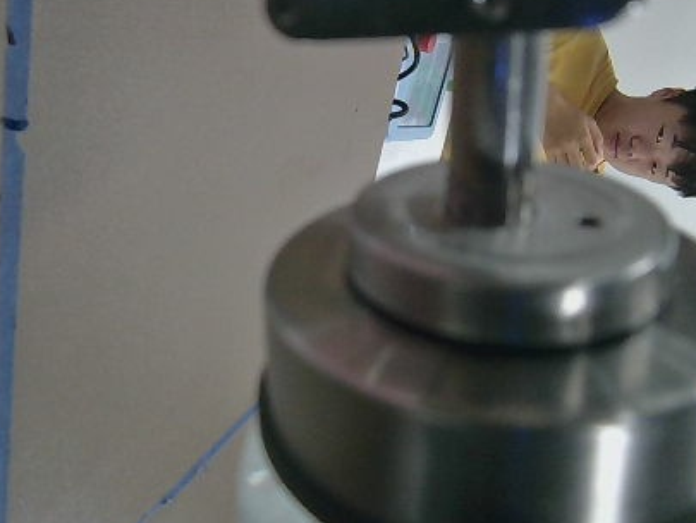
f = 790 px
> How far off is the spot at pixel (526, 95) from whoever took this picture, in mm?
~161 mm
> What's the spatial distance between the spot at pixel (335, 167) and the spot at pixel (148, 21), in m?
~0.272 m
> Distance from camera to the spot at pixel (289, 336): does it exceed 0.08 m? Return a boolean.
true
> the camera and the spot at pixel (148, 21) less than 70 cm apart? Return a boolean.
true
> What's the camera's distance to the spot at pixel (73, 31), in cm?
~26.8 cm
